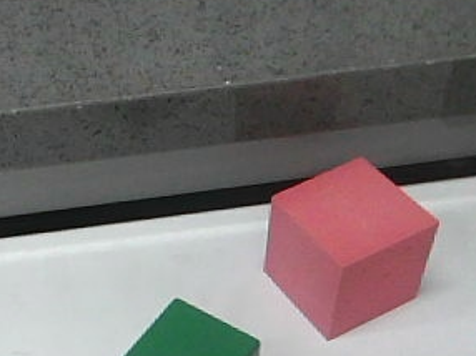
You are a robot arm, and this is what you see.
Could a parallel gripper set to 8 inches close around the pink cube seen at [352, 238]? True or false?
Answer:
true
